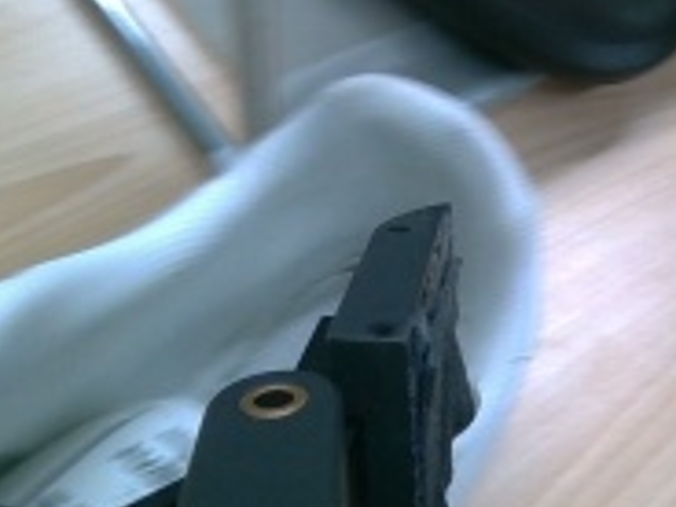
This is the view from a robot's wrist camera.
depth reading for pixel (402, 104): 6.3 in.
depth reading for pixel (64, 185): 10.2 in.
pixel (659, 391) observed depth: 9.1 in.
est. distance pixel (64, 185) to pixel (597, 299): 6.6 in.
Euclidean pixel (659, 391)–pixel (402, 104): 5.2 in.
